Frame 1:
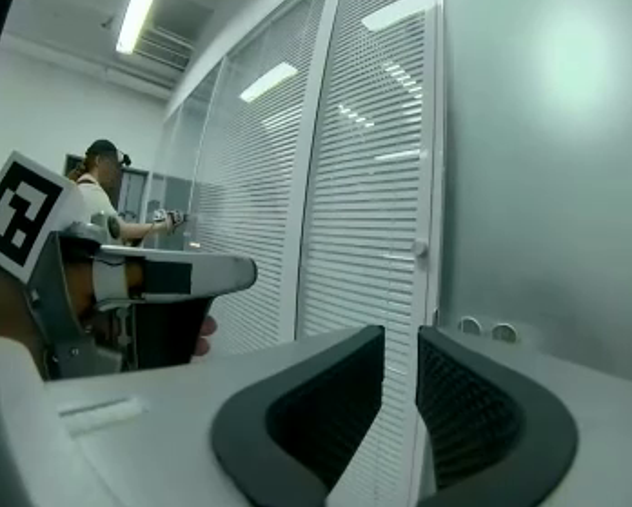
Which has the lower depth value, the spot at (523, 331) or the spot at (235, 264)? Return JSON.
{"answer": "spot at (235, 264)"}

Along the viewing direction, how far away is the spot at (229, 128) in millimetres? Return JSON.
{"answer_mm": 1288}

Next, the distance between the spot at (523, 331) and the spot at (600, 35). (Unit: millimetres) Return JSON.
{"answer_mm": 524}

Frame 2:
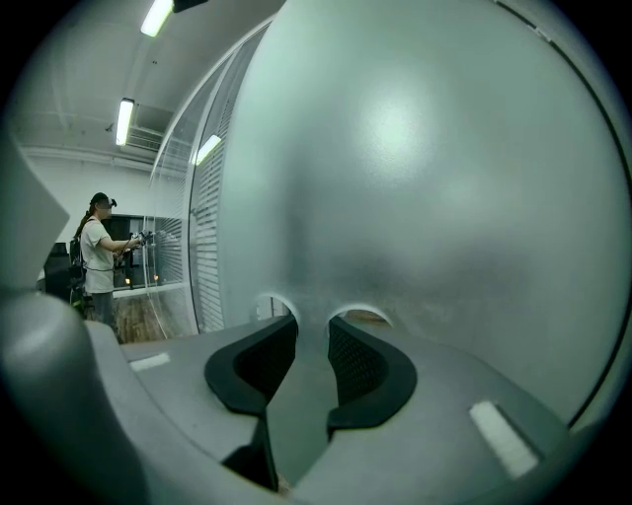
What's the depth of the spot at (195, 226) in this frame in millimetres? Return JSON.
{"answer_mm": 377}

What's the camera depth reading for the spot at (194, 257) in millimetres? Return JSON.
{"answer_mm": 388}

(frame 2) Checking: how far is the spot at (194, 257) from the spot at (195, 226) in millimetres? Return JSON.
{"answer_mm": 98}

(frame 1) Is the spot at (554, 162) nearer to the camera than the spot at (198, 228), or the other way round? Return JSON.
{"answer": "spot at (554, 162)"}

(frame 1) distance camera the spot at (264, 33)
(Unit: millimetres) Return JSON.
{"answer_mm": 1170}

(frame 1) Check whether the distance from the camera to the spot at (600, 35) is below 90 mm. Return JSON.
{"answer": false}

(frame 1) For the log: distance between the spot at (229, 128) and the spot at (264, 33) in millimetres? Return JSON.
{"answer_mm": 519}

